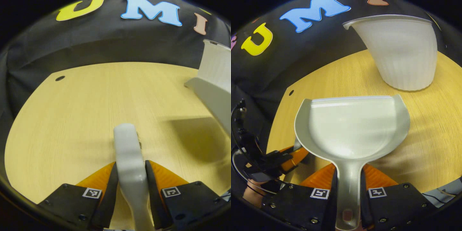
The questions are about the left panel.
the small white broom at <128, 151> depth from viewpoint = 13.0 cm
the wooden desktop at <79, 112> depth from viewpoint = 26.8 cm
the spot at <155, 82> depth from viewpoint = 33.9 cm
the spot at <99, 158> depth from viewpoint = 18.2 cm
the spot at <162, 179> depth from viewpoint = 8.0 cm
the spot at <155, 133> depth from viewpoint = 20.6 cm
